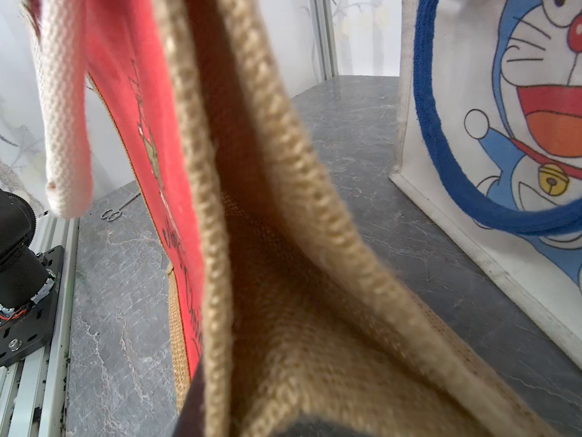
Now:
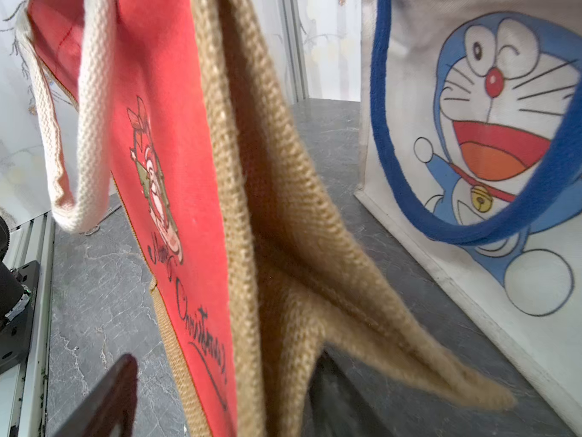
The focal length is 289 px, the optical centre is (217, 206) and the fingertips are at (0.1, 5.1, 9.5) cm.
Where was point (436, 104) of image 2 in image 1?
[496, 68]
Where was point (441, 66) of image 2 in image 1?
[506, 20]
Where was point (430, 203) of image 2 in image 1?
[483, 186]
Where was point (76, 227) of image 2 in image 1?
[62, 212]
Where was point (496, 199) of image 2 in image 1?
[573, 180]
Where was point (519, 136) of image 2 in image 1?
out of view
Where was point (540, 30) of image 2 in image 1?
out of view
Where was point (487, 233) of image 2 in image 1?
[559, 222]
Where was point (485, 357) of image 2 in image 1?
[551, 365]
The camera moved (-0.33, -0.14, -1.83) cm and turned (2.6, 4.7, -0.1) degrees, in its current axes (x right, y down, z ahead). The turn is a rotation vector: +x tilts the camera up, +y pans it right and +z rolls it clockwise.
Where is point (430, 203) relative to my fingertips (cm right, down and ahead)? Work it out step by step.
Match in image 1: (483, 186)
Lens distortion: small
Corrected for the turn = (483, 186) rotated by (-2.6, -4.7, 0.1) degrees = (442, 200)
Disparity in x = 442 - 430 = 12 px
Pixels from centre = 442 - 217 = 225 px
Depth = (focal length * move right - pixels from centre * move ahead) / disparity = (289 * (-0.33) - 225 * (-1.83)) / 12 = (-95.37 - (-411.75)) / 12 = 316.38 / 12 = 26.4 cm
Right of the camera = (x - centre x) * depth / focal length = (430 - 217) * 26.4 / 289 = 19.5 cm
Down from the camera = (y - centre y) * depth / focal length = (203 - 206) * 26.4 / 289 = -0.3 cm
From the fingertips = (right, down, depth) - fingertips = (19.5, -0.3, 26.4) - (0.1, 5.1, 9.5) = (19.4, -5.4, 16.9) cm
Between the fingers? no
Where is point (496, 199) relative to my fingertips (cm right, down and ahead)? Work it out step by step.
Match in image 1: (573, 180)
Lens distortion: small
Corrected for the turn = (573, 180) rotated by (-2.6, -4.7, 0.1) degrees = (518, 195)
Disparity in x = 518 - 496 = 22 px
Pixels from centre = 518 - 217 = 301 px
Depth = (focal length * move right - pixels from centre * move ahead) / disparity = (289 * (-0.33) - 301 * (-1.83)) / 22 = (-95.37 - (-550.83)) / 22 = 455.46 / 22 = 20.7 cm
Right of the camera = (x - centre x) * depth / focal length = (496 - 217) * 20.7 / 289 = 20.0 cm
Down from the camera = (y - centre y) * depth / focal length = (199 - 206) * 20.7 / 289 = -0.5 cm
From the fingertips = (right, down, depth) - fingertips = (20.0, -0.5, 20.7) - (0.1, 5.1, 9.5) = (19.9, -5.6, 11.2) cm
Between the fingers? no
